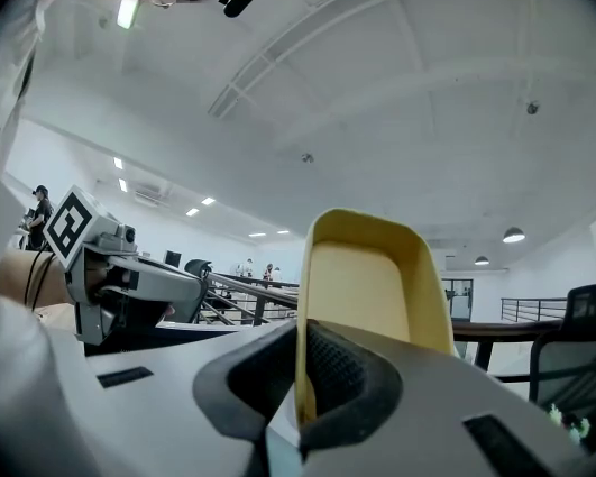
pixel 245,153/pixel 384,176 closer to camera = pixel 245,153
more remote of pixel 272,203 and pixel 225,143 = pixel 272,203
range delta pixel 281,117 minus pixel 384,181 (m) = -1.1
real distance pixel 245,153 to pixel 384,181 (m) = 3.0
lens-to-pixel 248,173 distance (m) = 2.8
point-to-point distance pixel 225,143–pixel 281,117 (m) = 1.0
